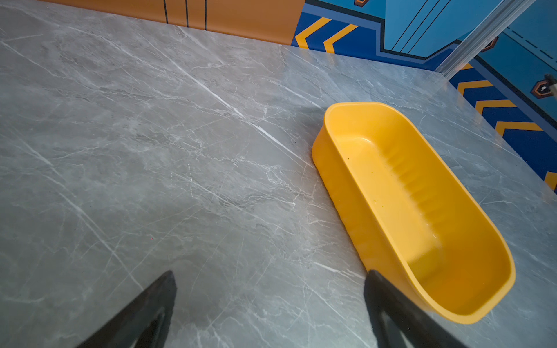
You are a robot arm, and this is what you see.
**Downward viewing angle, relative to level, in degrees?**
53 degrees

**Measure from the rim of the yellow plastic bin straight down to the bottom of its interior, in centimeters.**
6.0 centimetres

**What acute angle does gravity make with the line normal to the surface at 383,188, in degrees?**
1 degree

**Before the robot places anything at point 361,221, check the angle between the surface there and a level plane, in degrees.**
86 degrees

